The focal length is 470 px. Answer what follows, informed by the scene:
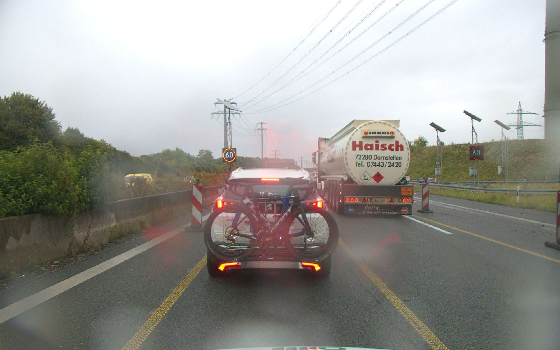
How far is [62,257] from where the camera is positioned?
26.1ft

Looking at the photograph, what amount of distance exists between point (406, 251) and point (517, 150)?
64.9 meters

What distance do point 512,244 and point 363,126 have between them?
23.1ft

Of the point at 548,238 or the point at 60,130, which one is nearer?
the point at 548,238

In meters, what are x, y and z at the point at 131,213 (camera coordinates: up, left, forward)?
(-1.01, 3.87, 11.91)

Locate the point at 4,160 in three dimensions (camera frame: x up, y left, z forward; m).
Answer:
(0.21, 5.25, 8.83)

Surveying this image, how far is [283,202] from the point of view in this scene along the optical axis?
5.90 m

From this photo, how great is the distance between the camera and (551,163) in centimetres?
5948

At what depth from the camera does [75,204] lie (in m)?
8.26

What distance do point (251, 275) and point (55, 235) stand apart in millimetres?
4381

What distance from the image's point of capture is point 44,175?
26.7ft

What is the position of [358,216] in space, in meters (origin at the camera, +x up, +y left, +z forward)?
(-1.51, -2.65, 16.78)

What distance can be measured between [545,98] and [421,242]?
259 feet

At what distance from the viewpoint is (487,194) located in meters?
31.6

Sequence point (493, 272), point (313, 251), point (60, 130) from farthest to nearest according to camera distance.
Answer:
1. point (60, 130)
2. point (493, 272)
3. point (313, 251)

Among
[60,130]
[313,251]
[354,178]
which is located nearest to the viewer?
[313,251]

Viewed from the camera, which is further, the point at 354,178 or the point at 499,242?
the point at 354,178

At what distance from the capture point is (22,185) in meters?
7.59

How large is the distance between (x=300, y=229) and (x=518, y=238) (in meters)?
7.72

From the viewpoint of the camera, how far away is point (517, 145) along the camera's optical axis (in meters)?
67.8

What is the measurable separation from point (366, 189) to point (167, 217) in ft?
21.8

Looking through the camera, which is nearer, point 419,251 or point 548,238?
point 419,251

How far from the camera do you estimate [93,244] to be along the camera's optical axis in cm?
933
